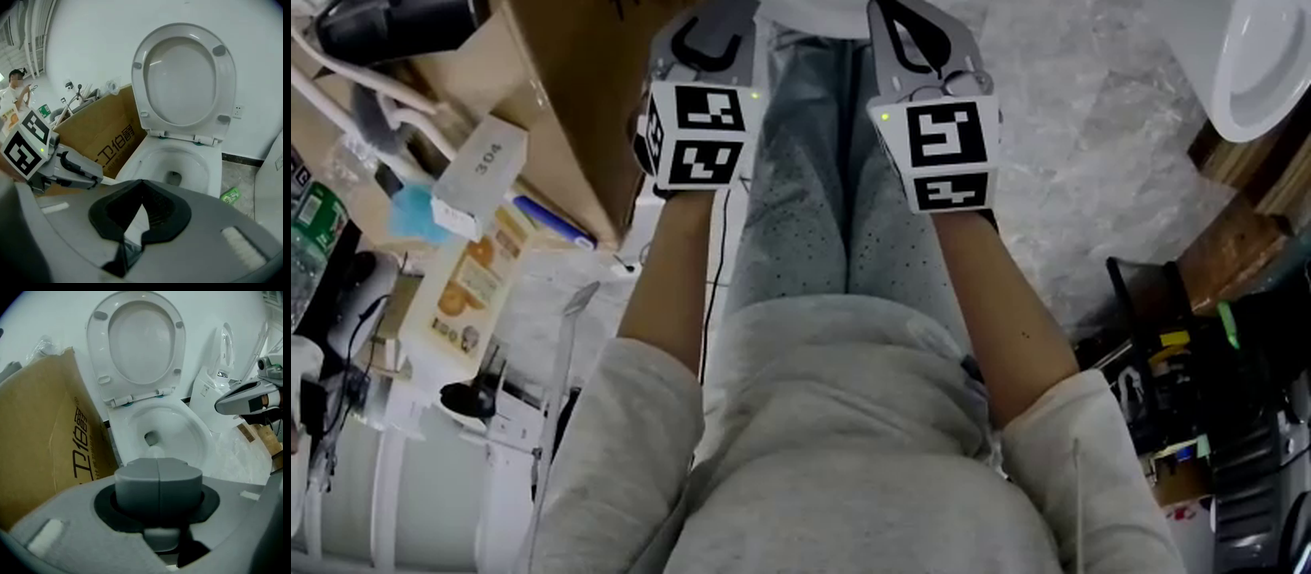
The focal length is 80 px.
the bowl at x=195, y=431 z distance from camera (m): 0.319
camera range to pixel x=224, y=413 (m): 0.095
closest to lens, pixel x=86, y=430 or pixel x=195, y=376: pixel x=86, y=430
